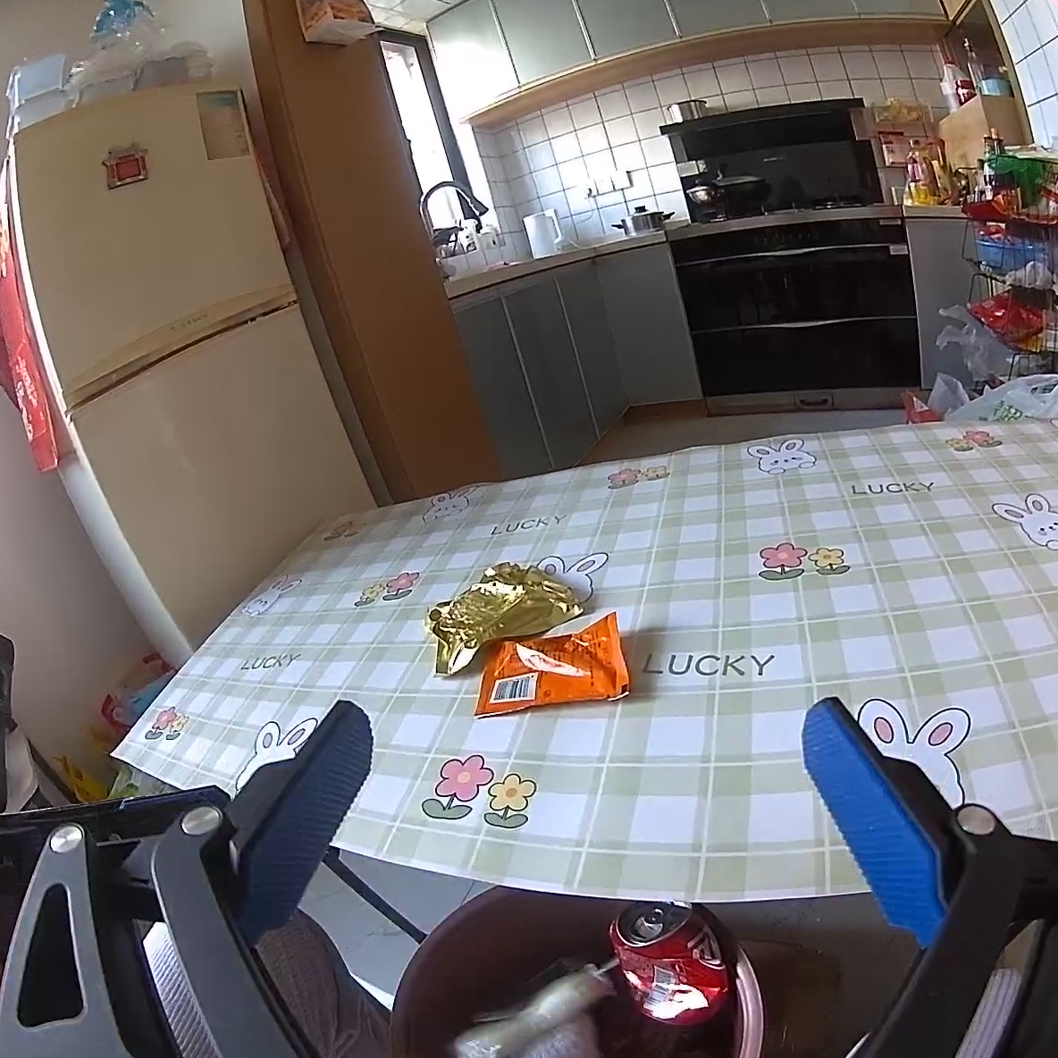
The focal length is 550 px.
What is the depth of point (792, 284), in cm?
180.3
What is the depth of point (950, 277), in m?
1.47
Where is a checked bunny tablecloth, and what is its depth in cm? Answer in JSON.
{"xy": [857, 653], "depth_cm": 34.9}
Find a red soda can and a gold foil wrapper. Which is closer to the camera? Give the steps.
Red soda can: at (674, 961), depth ≈ 30.4 cm
Gold foil wrapper: at (499, 608), depth ≈ 47.4 cm
Depths: 30.4 < 47.4
Answer: red soda can
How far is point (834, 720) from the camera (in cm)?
9.9
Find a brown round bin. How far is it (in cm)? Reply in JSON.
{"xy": [419, 993], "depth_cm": 30.5}
